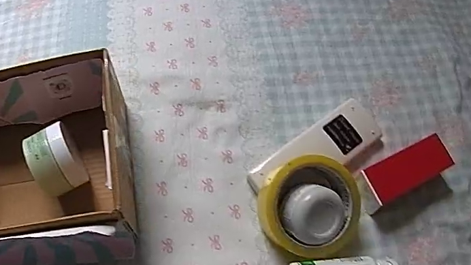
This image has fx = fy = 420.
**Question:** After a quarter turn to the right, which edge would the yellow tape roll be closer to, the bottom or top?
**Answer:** bottom

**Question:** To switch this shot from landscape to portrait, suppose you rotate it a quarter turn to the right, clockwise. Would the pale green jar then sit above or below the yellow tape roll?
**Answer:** above

